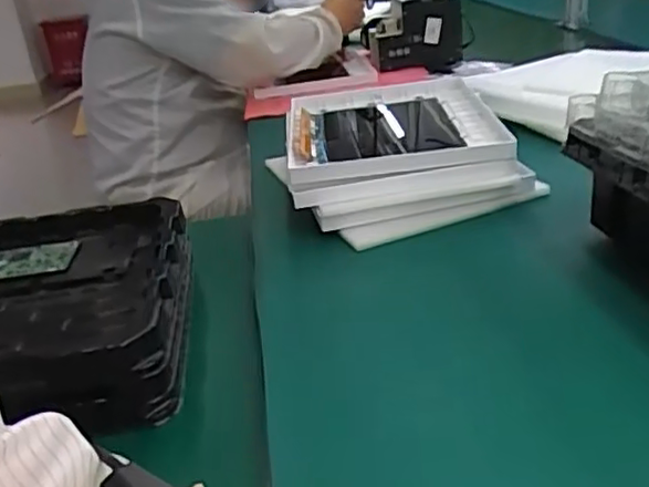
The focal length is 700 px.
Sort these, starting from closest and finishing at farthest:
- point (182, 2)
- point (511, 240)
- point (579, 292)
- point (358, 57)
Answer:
point (579, 292) < point (511, 240) < point (182, 2) < point (358, 57)

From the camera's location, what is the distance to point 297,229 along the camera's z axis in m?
0.831

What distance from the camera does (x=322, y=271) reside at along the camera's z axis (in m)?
0.756

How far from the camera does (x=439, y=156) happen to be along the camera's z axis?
798 millimetres

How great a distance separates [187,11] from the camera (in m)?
1.488

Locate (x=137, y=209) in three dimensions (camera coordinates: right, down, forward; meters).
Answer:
(-0.216, -0.039, 0.802)

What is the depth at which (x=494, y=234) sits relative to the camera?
2.625 ft

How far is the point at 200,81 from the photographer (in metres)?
1.721

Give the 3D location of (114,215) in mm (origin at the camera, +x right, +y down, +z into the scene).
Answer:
(-247, -33, 816)

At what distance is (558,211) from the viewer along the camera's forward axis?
0.832 meters

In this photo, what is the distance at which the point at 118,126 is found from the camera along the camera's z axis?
1.615 m

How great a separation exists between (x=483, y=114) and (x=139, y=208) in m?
0.474

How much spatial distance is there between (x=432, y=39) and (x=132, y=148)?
31.57 inches

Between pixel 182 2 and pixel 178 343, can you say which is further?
pixel 182 2

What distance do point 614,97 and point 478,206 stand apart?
0.707 ft

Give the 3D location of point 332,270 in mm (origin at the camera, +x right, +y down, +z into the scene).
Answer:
(8, 30, 759)

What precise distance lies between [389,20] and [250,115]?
0.552 meters

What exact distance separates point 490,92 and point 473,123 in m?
0.340

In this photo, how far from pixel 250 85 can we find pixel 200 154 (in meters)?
0.212

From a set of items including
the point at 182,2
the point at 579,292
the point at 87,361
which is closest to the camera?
the point at 87,361

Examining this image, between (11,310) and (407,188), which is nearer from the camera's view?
(11,310)

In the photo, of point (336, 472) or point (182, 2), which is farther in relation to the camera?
point (182, 2)

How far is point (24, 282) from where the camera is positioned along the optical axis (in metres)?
0.688
